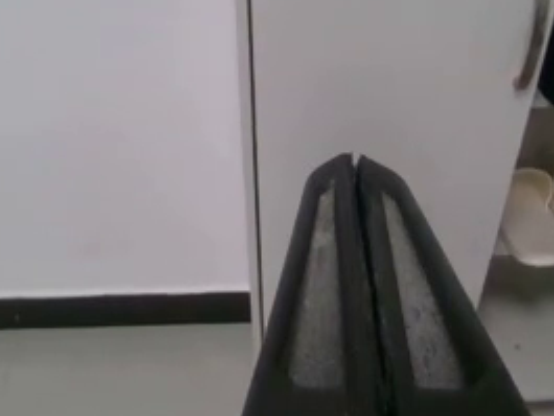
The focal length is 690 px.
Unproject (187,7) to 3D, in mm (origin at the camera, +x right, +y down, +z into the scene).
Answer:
(-99, -222, 766)

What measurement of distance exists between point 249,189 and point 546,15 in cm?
26.4

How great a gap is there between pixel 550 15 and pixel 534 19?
0.040 ft

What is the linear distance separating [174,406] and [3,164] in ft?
1.34

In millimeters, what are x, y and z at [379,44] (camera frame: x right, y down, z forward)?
(76, -120, 506)

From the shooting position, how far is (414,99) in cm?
54.0

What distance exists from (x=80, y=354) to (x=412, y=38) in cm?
76.2

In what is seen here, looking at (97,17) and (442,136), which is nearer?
(442,136)

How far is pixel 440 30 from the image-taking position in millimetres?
503

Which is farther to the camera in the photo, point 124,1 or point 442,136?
point 124,1

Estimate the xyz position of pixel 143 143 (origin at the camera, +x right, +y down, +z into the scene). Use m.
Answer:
(-0.168, -0.082, 0.880)

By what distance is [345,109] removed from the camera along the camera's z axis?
0.54m

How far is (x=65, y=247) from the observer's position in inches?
39.11

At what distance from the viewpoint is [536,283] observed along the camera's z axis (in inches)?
38.53

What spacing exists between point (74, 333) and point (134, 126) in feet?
1.30

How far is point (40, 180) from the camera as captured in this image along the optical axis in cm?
91.5

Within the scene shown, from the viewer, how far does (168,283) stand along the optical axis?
1049mm

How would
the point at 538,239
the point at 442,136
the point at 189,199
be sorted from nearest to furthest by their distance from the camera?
the point at 442,136 → the point at 538,239 → the point at 189,199

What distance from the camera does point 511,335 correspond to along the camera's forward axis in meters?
0.92

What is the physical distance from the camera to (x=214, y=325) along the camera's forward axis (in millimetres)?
1096

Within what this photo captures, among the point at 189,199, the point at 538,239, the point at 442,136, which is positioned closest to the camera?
the point at 442,136

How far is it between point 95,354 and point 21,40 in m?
0.49

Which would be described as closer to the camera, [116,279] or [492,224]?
[492,224]
